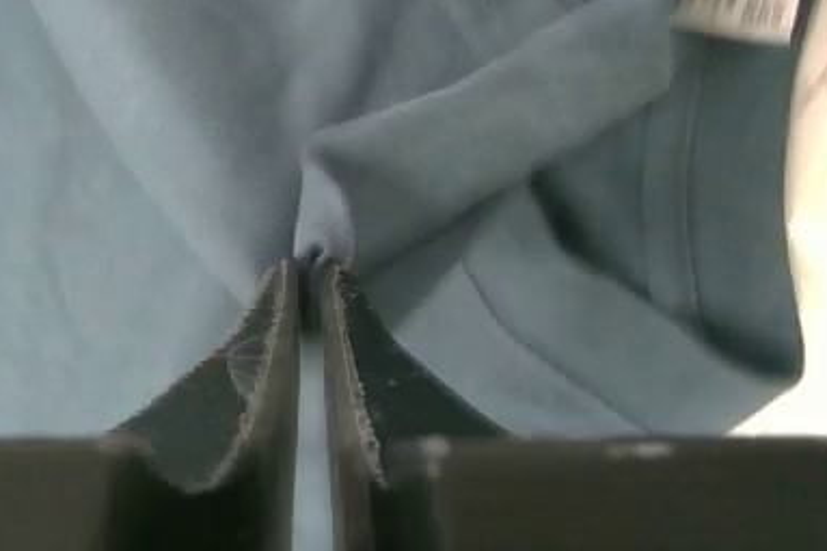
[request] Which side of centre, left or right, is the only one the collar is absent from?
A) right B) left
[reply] B
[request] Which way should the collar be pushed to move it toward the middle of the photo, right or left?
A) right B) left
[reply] B
